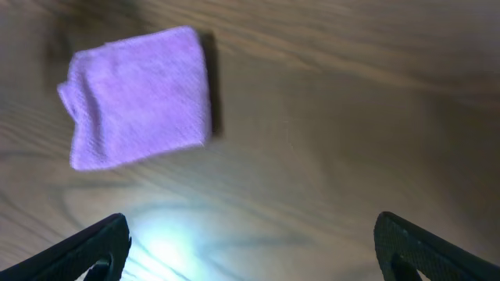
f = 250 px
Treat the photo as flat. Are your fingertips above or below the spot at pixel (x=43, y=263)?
above

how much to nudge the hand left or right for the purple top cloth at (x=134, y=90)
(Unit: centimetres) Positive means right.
-12.2

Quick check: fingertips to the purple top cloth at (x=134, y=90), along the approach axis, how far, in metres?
0.195

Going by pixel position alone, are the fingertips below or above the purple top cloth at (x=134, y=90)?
below

